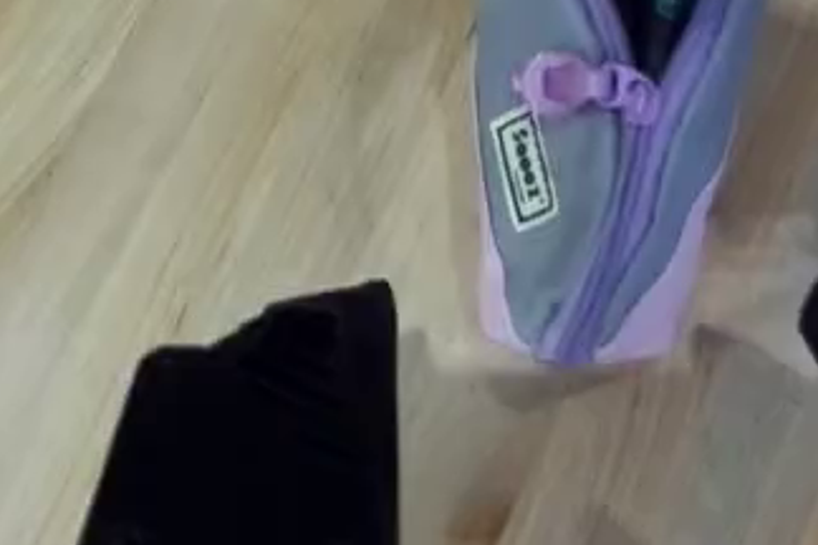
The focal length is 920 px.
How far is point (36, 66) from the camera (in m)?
0.398
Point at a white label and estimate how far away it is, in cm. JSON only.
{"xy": [518, 145], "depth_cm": 30.1}
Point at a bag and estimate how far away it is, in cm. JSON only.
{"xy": [614, 29], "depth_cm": 26.4}
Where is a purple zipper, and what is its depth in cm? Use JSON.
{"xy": [569, 344], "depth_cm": 28.6}
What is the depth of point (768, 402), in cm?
32.4
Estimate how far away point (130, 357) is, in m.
0.359
